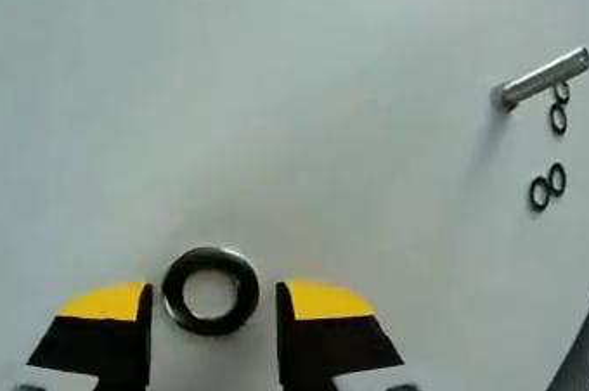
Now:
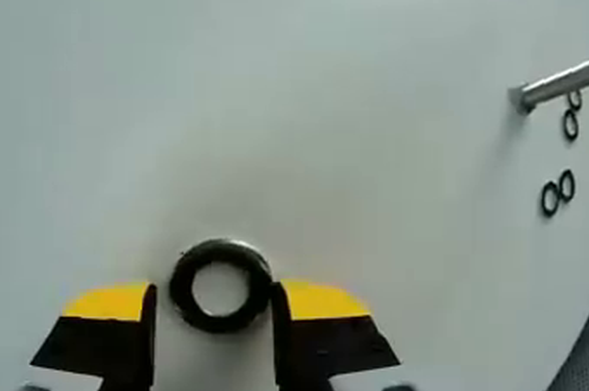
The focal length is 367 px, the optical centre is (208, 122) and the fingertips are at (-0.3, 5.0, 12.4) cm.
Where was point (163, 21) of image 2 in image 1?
[153, 43]
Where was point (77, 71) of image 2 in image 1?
[73, 93]
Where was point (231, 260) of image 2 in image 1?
[220, 266]
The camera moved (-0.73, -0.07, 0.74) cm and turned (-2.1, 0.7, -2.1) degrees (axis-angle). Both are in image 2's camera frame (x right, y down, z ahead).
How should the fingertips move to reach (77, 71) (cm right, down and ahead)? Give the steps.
Same point in image 1: (73, 93)
Lens distortion: too large to triangulate
Depth by eye ≈ 13.6 cm
Right of the camera ≈ -5.1 cm
Down from the camera ≈ -2.0 cm
From the fingertips = (right, down, depth) - fingertips = (-5.1, -2.0, 13.6) - (-0.3, 5.0, 12.4) = (-4.8, -7.0, 1.2) cm
Is that point where the fingertips would close? no
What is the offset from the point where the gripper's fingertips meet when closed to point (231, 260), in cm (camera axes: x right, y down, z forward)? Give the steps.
Same point in image 1: (220, 266)
Lens distortion: small
With the camera's turn undone = (220, 266) rotated by (2.1, -0.7, 2.1) degrees = (210, 251)
Parallax in x = 210 - 231 = -21 px
Pixels from centre = 210 - 208 = 2 px
Depth = (focal length · move right - pixels from centre · move ahead) / parallax = (367 · (-0.73) - 2 · 0.74) / (-21) = (-267.91 - 1.48) / (-21) = -269.39 / (-21) = 12.8 cm
Right of the camera ≈ 0.8 cm
Down from the camera ≈ 5.1 cm
From the fingertips = (right, down, depth) - fingertips = (0.8, 5.1, 12.8) - (-0.3, 5.0, 12.4) = (1.1, 0.1, 0.4) cm
Is that point where the fingertips would close? yes
